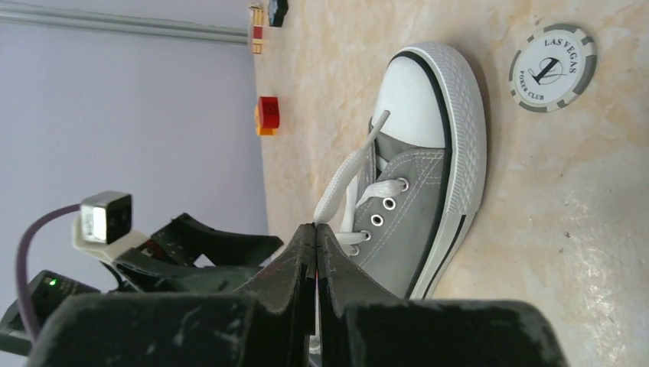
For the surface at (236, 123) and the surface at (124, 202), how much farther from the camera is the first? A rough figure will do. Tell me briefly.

Depth difference is 21in.

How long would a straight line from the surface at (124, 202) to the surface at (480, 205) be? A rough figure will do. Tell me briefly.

12in or so.

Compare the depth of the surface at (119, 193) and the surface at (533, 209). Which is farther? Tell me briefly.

The surface at (119, 193) is further.

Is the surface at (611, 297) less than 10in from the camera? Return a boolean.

True

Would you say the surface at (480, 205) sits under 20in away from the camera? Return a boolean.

True

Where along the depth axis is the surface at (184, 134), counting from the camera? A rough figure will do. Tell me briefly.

About 31in from the camera.

